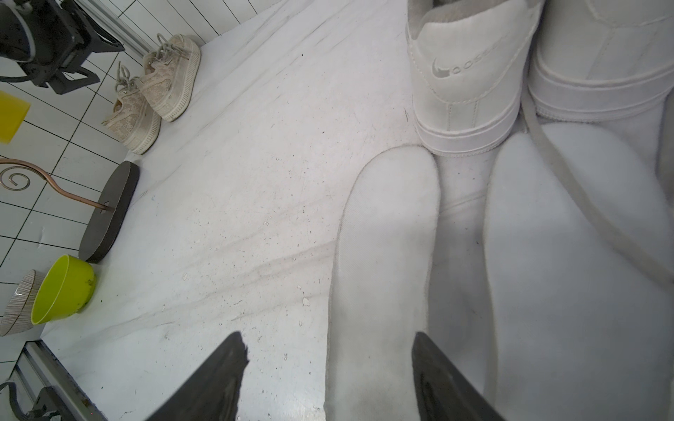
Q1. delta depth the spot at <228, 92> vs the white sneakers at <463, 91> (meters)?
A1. By about 0.319 meters.

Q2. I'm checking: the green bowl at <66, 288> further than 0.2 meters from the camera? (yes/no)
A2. yes

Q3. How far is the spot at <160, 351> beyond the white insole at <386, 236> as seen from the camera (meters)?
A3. About 0.095 meters.

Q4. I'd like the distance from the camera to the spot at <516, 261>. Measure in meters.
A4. The depth is 0.151 meters.

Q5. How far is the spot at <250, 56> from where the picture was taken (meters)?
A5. Depth: 0.469 meters.

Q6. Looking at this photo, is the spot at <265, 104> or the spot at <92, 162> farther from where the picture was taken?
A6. The farther one is the spot at <92, 162>.

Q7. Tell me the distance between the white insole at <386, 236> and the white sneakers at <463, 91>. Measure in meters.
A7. It comes to 0.112 meters.

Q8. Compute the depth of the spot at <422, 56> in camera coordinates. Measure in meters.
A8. 0.139 meters or so.

